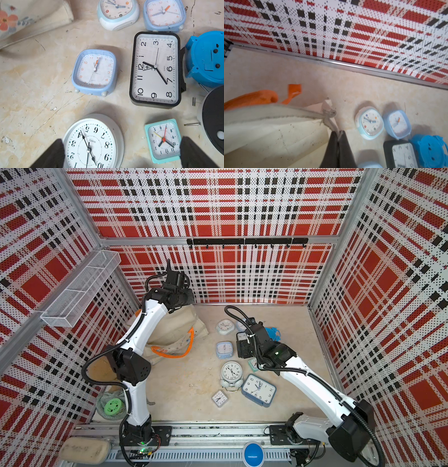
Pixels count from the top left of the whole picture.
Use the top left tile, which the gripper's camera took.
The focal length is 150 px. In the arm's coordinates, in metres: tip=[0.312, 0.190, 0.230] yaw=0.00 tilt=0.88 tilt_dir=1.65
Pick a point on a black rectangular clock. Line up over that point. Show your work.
Black rectangular clock: at (155, 68)
Where the gripper would land: (130, 139)
Offset right in the image ≈ 0.055 m
Offset up in the image ≈ 0.125 m
Image right, in the arm's axes = (cos(yaw), sin(yaw)) = (cos(0.00), sin(0.00)) = (1.000, 0.000)
Image up, in the arm's axes = (-sin(yaw), cos(yaw)) = (0.000, 1.000)
Move = offset right * image right + offset up * image up = 0.055 * (1.000, 0.000) + 0.125 * (0.000, 1.000) = (0.055, 0.125) m
New position = tip + move = (0.312, 0.190) + (0.055, 0.125) = (0.367, 0.315) m
Distance to move = sqrt(0.055^2 + 0.125^2) = 0.137 m
Lined up before the move (within 0.02 m)? 0.137 >= 0.02, so no
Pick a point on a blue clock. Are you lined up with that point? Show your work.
Blue clock: at (221, 59)
Where the gripper would land: (130, 139)
Offset right in the image ≈ 0.185 m
Offset up in the image ≈ 0.137 m
Image right, in the arm's axes = (cos(yaw), sin(yaw)) = (cos(0.00), sin(0.00)) = (1.000, 0.000)
Image up, in the arm's axes = (-sin(yaw), cos(yaw)) = (0.000, 1.000)
Move = offset right * image right + offset up * image up = 0.185 * (1.000, 0.000) + 0.137 * (0.000, 1.000) = (0.185, 0.137) m
New position = tip + move = (0.312, 0.190) + (0.185, 0.137) = (0.497, 0.327) m
Distance to move = sqrt(0.185^2 + 0.137^2) = 0.230 m
Lined up (within 0.02 m)? 0.230 >= 0.02, so no
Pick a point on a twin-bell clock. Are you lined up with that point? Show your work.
Twin-bell clock: at (90, 149)
Where the gripper would land: (130, 139)
Offset right in the image ≈ -0.071 m
Offset up in the image ≈ -0.015 m
Image right, in the arm's axes = (cos(yaw), sin(yaw)) = (cos(0.00), sin(0.00)) = (1.000, 0.000)
Image up, in the arm's axes = (-sin(yaw), cos(yaw)) = (0.000, 1.000)
Move = offset right * image right + offset up * image up = -0.071 * (1.000, 0.000) + (-0.015) * (0.000, 1.000) = (-0.071, -0.015) m
New position = tip + move = (0.312, 0.190) + (-0.071, -0.015) = (0.241, 0.175) m
Distance to move = sqrt((-0.071)^2 + (-0.015)^2) = 0.073 m
Lined up (within 0.02 m)? 0.073 >= 0.02, so no
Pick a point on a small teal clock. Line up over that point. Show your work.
Small teal clock: at (163, 141)
Where the gripper would land: (130, 139)
Offset right in the image ≈ 0.060 m
Offset up in the image ≈ -0.001 m
Image right, in the arm's axes = (cos(yaw), sin(yaw)) = (cos(0.00), sin(0.00)) = (1.000, 0.000)
Image up, in the arm's axes = (-sin(yaw), cos(yaw)) = (0.000, 1.000)
Move = offset right * image right + offset up * image up = 0.060 * (1.000, 0.000) + (-0.001) * (0.000, 1.000) = (0.060, -0.001) m
New position = tip + move = (0.312, 0.190) + (0.060, -0.001) = (0.372, 0.189) m
Distance to move = sqrt(0.060^2 + (-0.001)^2) = 0.060 m
Lined up before the move (within 0.02 m)? 0.060 >= 0.02, so no
